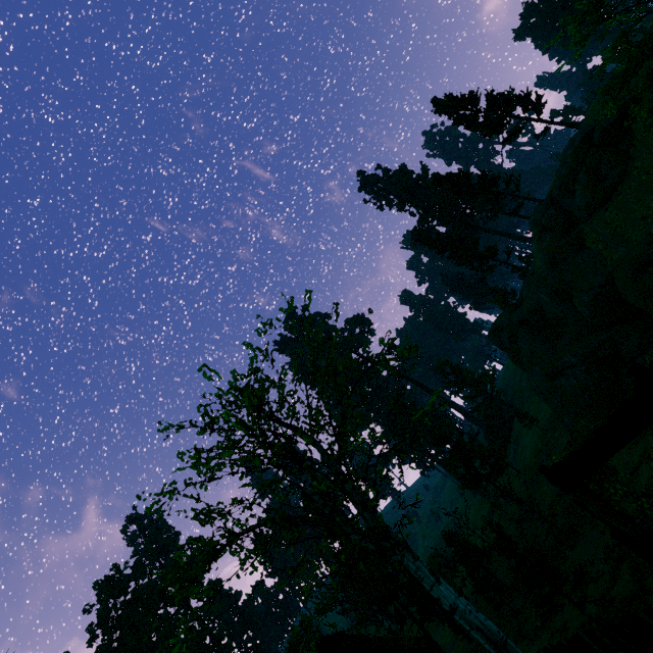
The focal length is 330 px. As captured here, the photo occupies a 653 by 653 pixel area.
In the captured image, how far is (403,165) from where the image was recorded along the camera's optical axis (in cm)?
6619

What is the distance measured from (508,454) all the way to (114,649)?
7329 centimetres

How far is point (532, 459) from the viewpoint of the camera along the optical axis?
3762 cm

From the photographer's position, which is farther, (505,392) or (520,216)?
(505,392)

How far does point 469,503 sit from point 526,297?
170 ft

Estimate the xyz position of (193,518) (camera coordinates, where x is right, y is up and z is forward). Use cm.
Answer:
(-405, -584, 992)

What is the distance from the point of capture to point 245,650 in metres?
69.6

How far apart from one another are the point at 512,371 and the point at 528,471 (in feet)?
111

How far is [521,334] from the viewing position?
36.1 metres

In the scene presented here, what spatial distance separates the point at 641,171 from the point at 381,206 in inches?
1951

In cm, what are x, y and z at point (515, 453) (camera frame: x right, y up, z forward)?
(2938, -1972, 5069)

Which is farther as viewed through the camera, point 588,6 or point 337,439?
point 588,6

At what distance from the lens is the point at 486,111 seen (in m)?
36.3

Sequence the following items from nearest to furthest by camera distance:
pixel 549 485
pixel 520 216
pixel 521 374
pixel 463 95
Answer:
1. pixel 549 485
2. pixel 463 95
3. pixel 520 216
4. pixel 521 374

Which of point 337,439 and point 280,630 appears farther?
point 280,630

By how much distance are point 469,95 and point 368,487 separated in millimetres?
41794

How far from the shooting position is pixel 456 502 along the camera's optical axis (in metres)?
79.5

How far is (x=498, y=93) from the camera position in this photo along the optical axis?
33.9 meters

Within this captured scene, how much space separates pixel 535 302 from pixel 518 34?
255 feet

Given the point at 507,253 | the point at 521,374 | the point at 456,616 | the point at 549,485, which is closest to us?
the point at 456,616

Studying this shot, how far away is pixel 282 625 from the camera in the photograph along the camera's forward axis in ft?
248

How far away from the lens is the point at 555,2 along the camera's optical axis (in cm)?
6688

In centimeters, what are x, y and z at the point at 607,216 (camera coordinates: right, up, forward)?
(2341, 913, 2719)
